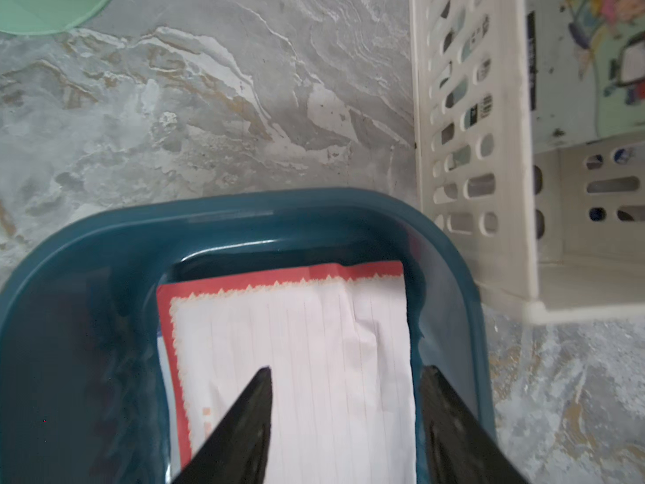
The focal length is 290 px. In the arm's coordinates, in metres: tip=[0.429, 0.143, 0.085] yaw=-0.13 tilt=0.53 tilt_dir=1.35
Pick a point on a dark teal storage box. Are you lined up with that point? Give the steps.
Dark teal storage box: at (73, 409)
Where the gripper would land: (346, 331)
Gap right in the picture ≈ -0.106 m
Gap up in the picture ≈ -0.019 m
Picture right, in the arm's axes = (cos(yaw), sin(yaw)) = (cos(-0.13), sin(-0.13)) = (0.992, -0.130)
Picture up, in the arm's axes = (-sin(yaw), cos(yaw)) = (0.130, 0.992)
Move = gap right × picture right + gap up × picture up = -0.106 × (0.992, -0.130) + (-0.019) × (0.130, 0.992) = (-0.108, -0.005) m
Goal = tip + move = (0.429, 0.143) + (-0.108, -0.005) = (0.321, 0.138) m
Length of the move = √((-0.108)² + (-0.005)²) = 0.108 m
Lined up (within 0.02 m)? 0.108 ≥ 0.02, so no
